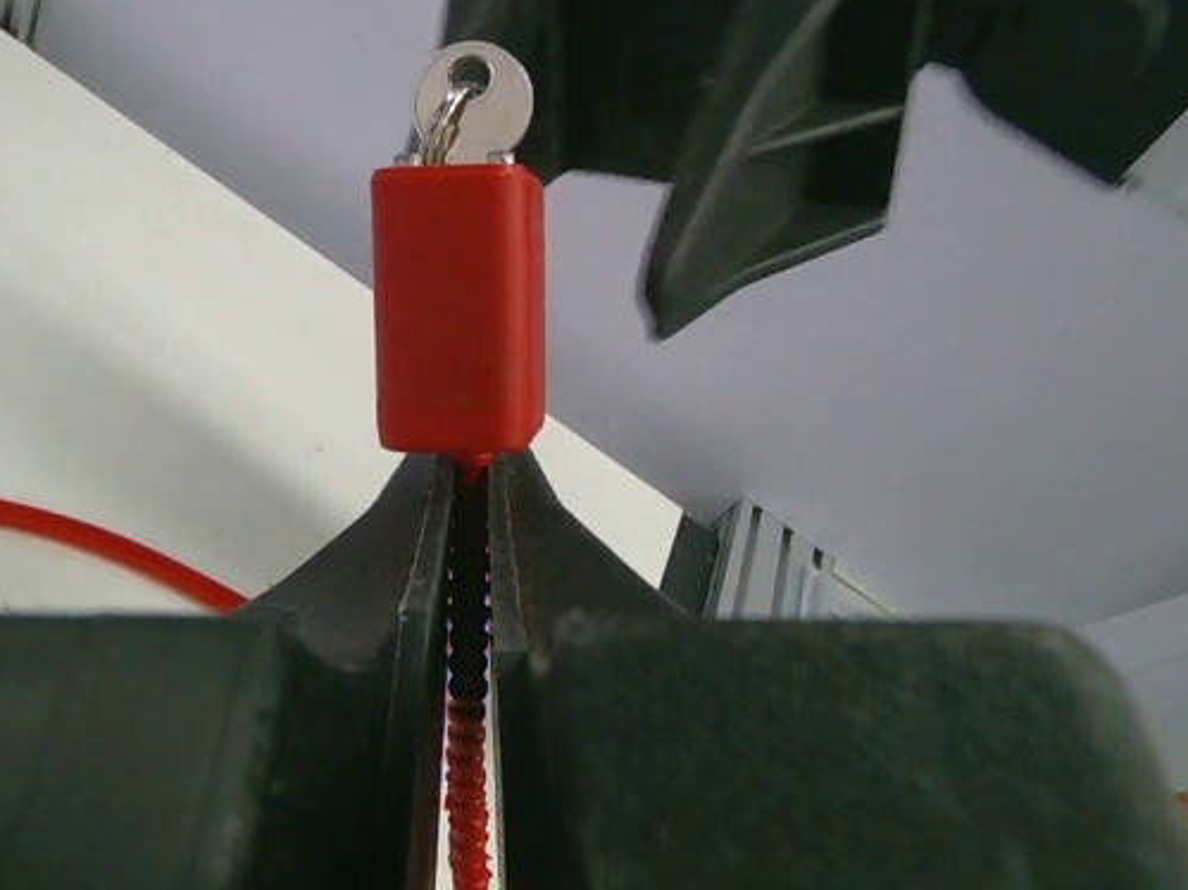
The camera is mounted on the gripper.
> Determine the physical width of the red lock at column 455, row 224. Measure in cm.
1.8
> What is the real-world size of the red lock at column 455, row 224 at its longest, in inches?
1.2
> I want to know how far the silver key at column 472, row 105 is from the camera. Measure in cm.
10.5
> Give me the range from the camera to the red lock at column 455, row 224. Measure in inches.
3.8
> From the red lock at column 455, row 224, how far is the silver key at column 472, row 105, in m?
0.017
